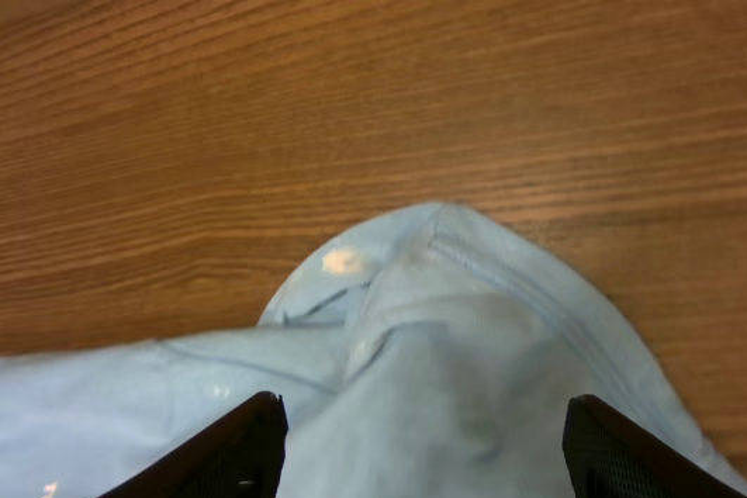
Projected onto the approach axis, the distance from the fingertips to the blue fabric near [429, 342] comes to 8cm.
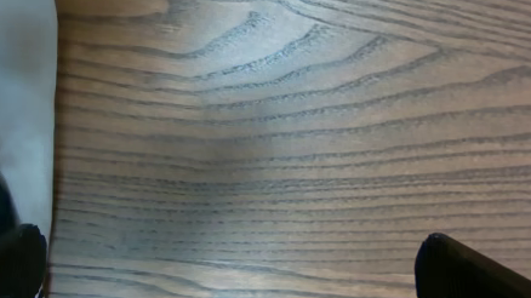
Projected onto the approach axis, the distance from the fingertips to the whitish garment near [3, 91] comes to 6cm.
